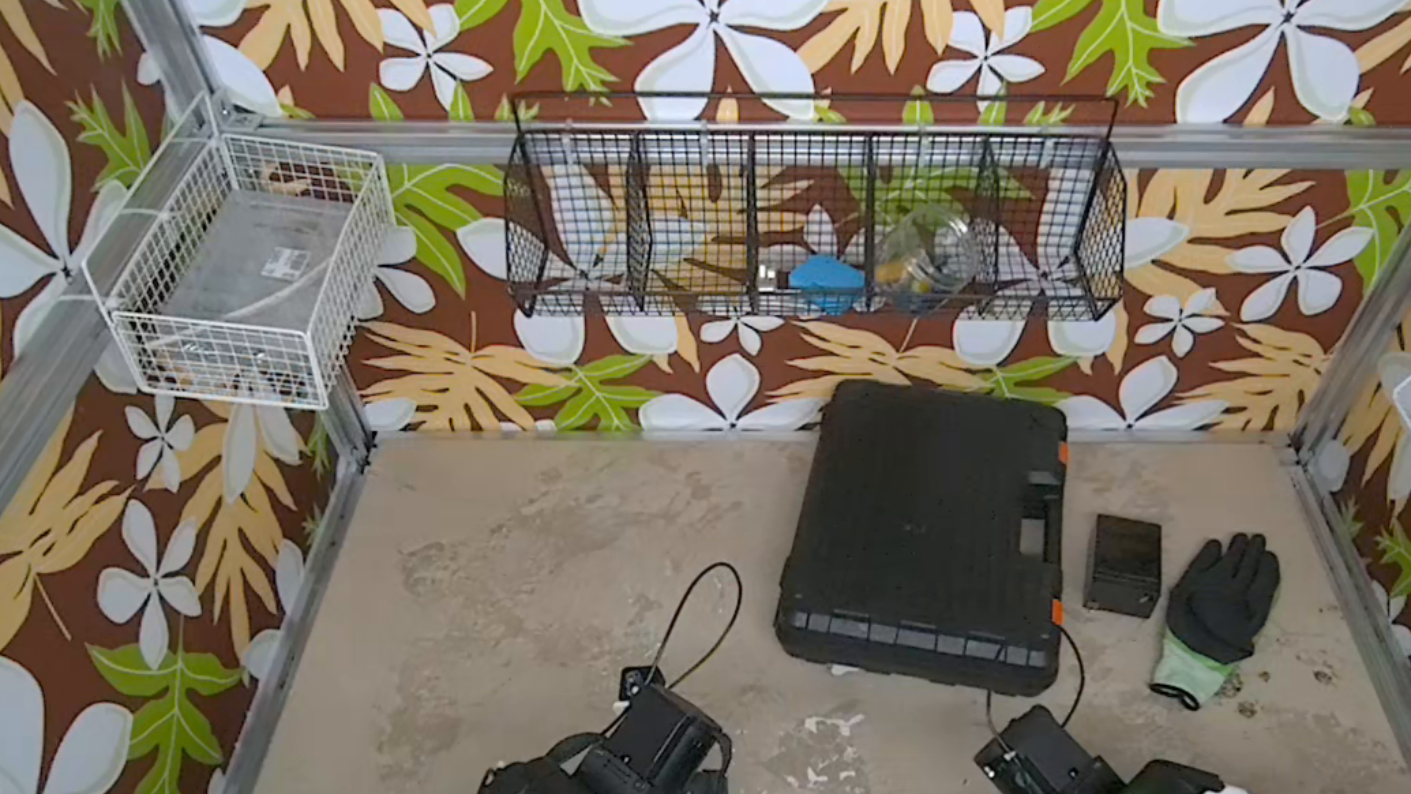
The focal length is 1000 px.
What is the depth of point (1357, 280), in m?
1.088
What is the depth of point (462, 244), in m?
1.054
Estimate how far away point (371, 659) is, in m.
1.032
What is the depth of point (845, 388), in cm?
119.4
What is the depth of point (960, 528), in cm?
104.0
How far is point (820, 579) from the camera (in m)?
1.011
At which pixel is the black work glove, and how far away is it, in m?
(1216, 607), 1.055 m
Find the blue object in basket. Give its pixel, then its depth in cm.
(828, 281), 96.2 cm
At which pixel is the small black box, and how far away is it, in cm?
(1126, 580), 104.7 cm
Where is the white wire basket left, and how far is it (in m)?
(243, 268), 0.867 m
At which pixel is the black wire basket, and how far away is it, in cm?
(698, 206), 97.7 cm
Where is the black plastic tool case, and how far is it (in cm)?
(926, 542), 103.0 cm
